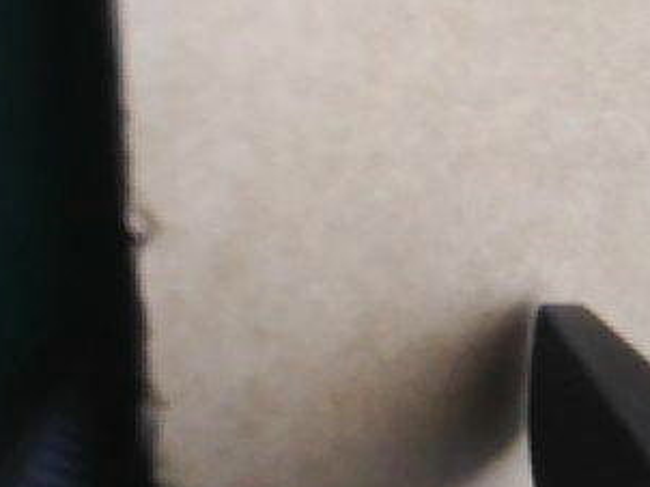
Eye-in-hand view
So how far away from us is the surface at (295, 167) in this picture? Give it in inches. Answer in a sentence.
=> In camera coordinates, the surface at (295, 167) has a depth of 4.1 inches.
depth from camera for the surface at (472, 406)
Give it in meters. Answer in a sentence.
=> The estimated depth of the surface at (472, 406) from the camera is 0.129 meters.
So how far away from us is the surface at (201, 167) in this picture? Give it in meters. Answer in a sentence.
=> The camera is separated from the surface at (201, 167) by 0.098 meters.
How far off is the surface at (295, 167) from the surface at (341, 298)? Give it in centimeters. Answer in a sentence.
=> A string stretched from the surface at (341, 298) to the surface at (295, 167) would measure 1.6 centimeters.
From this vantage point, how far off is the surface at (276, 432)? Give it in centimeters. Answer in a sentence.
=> From the viewpoint of this photo, the surface at (276, 432) is 11.4 centimeters away.
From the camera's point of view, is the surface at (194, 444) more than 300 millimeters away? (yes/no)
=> no
